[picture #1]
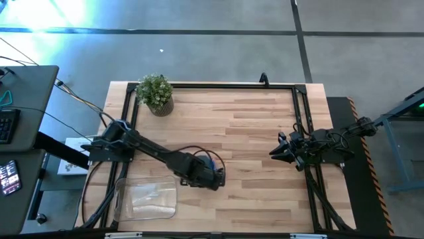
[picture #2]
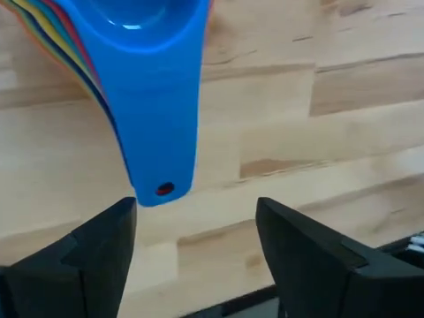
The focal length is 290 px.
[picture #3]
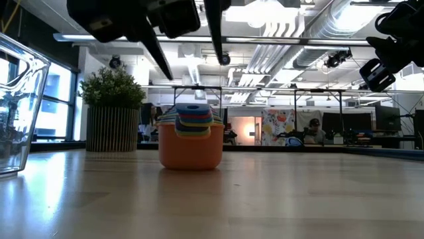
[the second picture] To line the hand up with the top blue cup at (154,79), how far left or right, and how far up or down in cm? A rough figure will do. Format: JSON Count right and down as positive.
{"right_cm": -2, "down_cm": -5}

